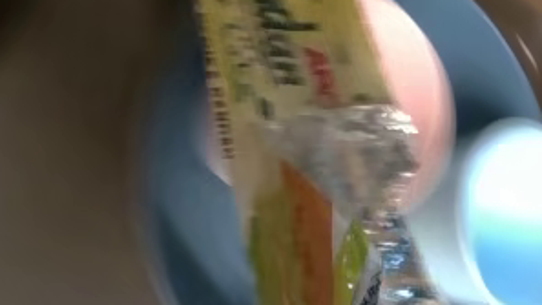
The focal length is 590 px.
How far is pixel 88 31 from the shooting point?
9.73 inches

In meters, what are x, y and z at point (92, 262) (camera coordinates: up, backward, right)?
(-0.043, -0.237, -0.069)

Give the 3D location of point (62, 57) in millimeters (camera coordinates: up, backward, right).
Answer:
(37, -242, -80)

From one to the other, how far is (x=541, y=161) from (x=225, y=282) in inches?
5.51

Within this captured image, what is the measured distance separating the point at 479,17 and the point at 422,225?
112 mm

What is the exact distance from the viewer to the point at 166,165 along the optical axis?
236mm

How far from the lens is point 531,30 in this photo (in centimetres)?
35.1

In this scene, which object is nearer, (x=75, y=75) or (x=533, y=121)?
(x=75, y=75)

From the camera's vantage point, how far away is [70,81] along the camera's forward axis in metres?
0.242

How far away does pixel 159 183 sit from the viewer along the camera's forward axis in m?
0.231

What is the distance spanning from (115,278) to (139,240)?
0.69 inches

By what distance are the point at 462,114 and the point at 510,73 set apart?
0.099 ft

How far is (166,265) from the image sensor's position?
219mm

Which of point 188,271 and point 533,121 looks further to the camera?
point 533,121

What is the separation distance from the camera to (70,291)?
232 millimetres

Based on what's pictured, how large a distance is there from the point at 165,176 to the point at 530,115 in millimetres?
178

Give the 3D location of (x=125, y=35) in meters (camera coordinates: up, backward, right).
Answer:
(0.048, -0.253, -0.059)

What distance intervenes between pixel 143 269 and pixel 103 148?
0.167 feet

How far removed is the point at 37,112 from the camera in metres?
0.235

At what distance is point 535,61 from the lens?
0.348 m
